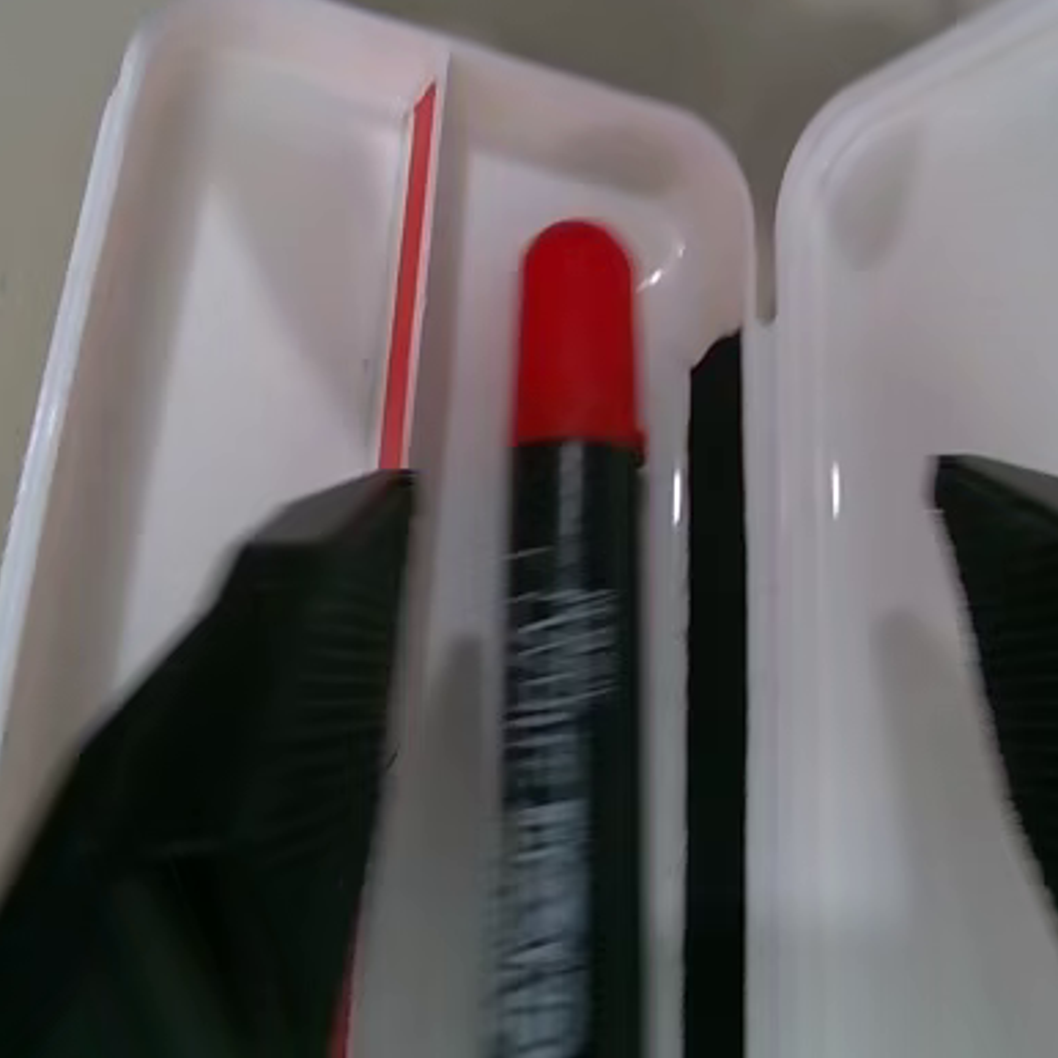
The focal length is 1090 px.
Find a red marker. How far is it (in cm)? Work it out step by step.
Location: (571, 675)
Edge pixels: (508, 641), (637, 641)
Apparent size = 637 − 508 = 129 px
Physical size ≈ 1.7 cm
Distance = focal length × physical size / apparent size = 1090 × 1.7 / 129 = 14.4 cm
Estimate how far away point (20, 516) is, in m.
0.12
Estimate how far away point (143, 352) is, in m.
0.14
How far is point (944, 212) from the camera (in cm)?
16.1
